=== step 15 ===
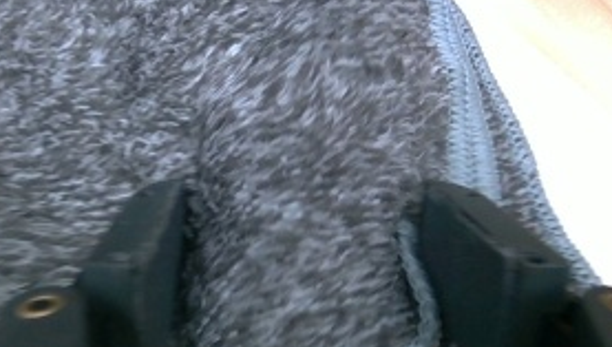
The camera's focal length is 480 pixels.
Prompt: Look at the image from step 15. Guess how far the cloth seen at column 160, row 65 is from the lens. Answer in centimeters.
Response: 11.3 centimetres

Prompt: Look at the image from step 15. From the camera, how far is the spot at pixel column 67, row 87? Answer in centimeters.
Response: 10.9 centimetres

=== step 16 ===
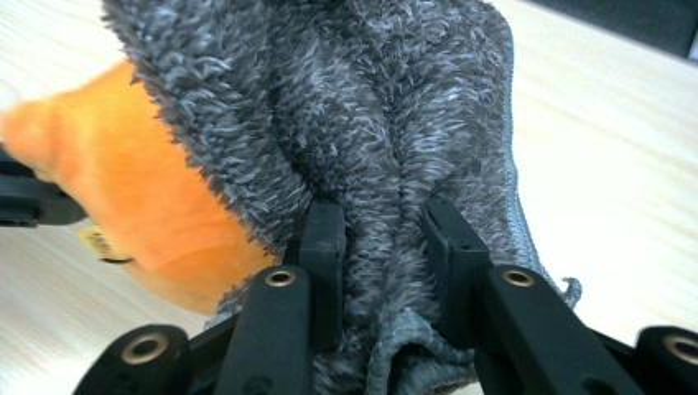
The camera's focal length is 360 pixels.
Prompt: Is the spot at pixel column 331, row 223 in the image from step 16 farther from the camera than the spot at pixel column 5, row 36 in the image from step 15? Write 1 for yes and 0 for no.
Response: 0

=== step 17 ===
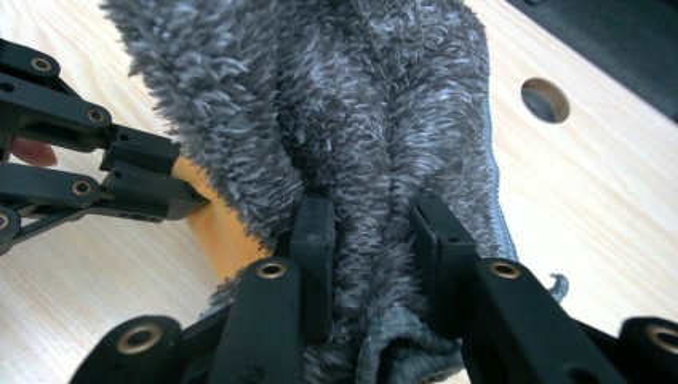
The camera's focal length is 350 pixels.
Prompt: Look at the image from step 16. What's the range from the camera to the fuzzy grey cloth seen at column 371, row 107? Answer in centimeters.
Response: 10.0 centimetres

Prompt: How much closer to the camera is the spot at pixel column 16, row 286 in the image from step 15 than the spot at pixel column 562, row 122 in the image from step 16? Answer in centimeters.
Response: 19.4 centimetres

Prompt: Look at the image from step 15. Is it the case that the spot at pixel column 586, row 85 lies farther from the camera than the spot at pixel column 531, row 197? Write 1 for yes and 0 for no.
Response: 1

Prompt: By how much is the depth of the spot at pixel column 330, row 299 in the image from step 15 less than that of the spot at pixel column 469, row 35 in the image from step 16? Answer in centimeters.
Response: 2.4 centimetres

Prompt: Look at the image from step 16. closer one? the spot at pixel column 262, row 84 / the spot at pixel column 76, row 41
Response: the spot at pixel column 262, row 84

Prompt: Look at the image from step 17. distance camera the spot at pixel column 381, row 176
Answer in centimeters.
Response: 10.1 centimetres

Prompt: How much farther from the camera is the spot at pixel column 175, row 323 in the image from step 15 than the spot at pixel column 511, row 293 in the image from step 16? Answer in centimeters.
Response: 2.3 centimetres

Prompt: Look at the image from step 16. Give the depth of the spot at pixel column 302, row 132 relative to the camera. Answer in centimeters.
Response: 9.5 centimetres

